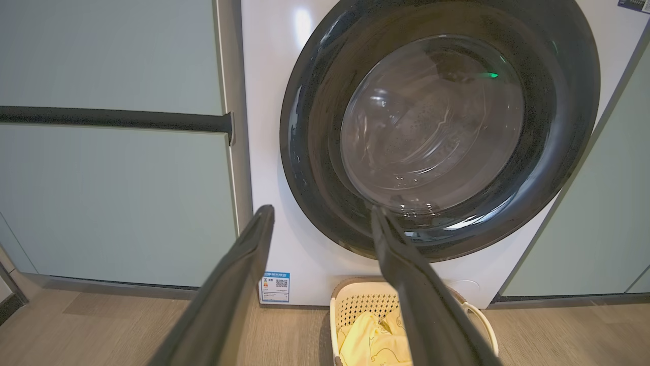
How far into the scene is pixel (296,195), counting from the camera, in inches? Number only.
16.7
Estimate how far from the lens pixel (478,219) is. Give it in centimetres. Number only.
44.9
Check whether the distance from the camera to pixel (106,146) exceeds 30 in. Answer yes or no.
No
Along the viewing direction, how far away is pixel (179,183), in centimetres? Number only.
44.1
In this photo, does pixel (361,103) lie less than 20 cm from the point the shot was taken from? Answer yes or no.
No
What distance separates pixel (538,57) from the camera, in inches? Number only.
12.9
